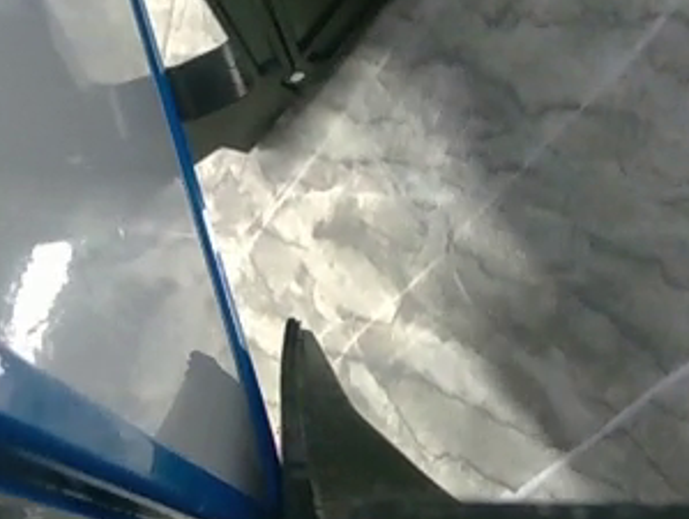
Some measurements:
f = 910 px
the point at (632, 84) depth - 5.1 inches
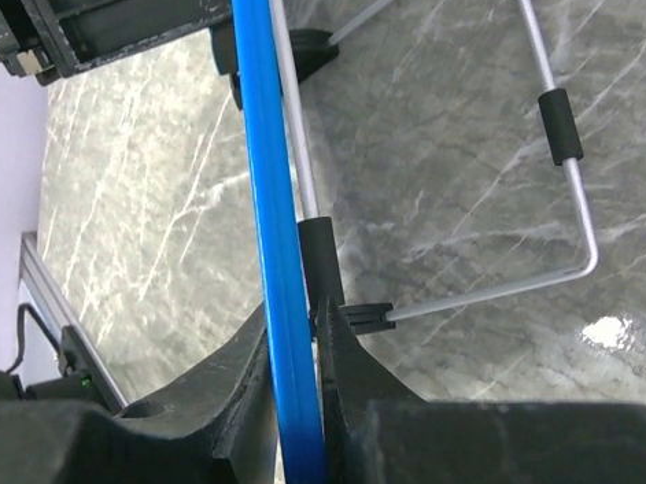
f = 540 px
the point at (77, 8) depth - 9.1 inches
